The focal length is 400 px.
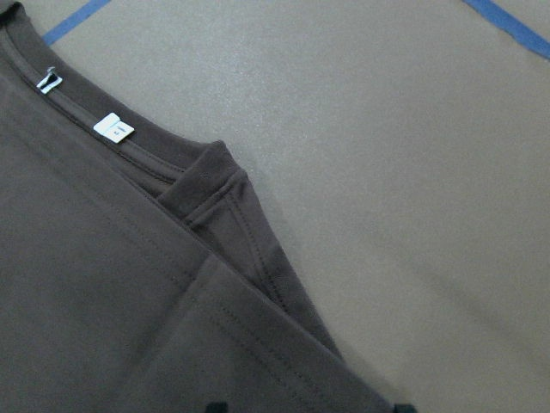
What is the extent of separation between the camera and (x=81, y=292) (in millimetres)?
185

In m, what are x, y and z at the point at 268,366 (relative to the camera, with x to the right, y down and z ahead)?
(-0.003, 0.066, 0.164)

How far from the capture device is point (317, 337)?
0.539 feet

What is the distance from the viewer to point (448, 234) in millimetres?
169

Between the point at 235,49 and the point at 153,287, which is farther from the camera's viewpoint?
the point at 235,49

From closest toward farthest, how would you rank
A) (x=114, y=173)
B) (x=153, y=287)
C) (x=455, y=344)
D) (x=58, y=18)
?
1. (x=455, y=344)
2. (x=153, y=287)
3. (x=114, y=173)
4. (x=58, y=18)

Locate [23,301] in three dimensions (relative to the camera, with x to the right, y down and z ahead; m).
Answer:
(-0.120, 0.046, 0.188)

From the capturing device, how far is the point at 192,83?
213mm

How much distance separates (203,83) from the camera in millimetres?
212

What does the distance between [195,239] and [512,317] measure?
13.6 cm

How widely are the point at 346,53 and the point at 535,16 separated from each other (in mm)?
93

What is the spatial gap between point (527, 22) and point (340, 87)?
0.096 metres

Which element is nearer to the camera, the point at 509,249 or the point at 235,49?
the point at 509,249

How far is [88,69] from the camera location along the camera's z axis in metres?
0.227

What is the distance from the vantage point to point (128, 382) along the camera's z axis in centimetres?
17.0

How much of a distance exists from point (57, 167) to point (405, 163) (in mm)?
175

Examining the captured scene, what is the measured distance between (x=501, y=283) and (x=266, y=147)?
118 millimetres

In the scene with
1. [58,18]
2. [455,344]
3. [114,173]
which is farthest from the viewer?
[58,18]

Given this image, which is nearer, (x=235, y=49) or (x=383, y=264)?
(x=383, y=264)

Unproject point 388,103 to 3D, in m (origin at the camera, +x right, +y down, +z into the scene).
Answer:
(0.054, -0.049, 0.192)

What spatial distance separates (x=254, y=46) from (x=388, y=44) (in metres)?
0.070

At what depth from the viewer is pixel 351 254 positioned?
6.80 inches

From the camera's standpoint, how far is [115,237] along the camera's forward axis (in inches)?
7.53
